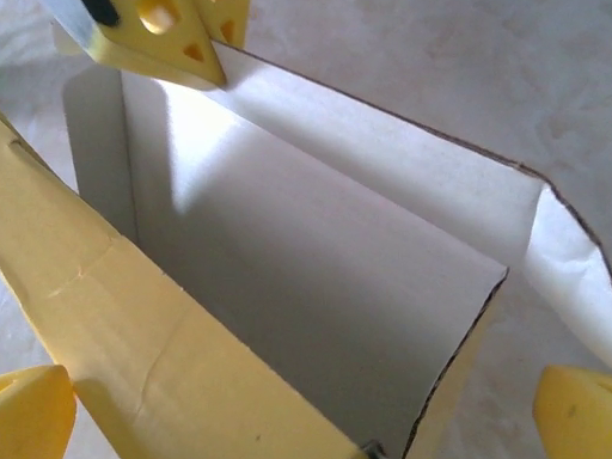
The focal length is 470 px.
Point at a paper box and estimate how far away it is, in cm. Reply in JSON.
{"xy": [346, 238], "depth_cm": 13.4}
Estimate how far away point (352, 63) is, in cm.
29.7
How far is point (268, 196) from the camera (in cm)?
15.1
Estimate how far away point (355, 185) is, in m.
0.12
